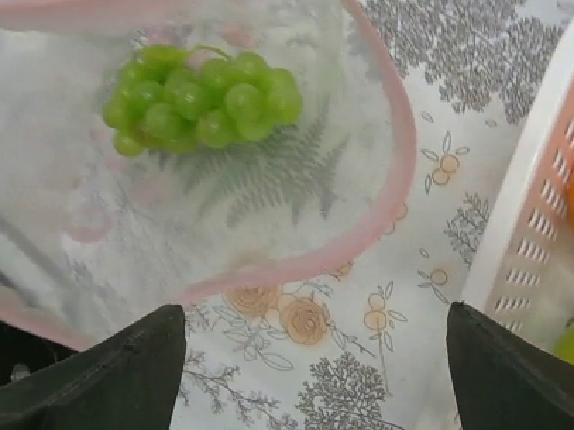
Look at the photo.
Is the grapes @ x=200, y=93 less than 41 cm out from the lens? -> yes
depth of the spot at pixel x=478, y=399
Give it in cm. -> 11.6 cm
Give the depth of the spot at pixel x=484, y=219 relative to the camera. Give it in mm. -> 273 mm
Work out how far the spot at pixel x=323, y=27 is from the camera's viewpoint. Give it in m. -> 0.321 m
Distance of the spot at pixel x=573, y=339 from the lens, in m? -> 0.209 m
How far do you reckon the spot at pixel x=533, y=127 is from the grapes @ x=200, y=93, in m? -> 0.167 m
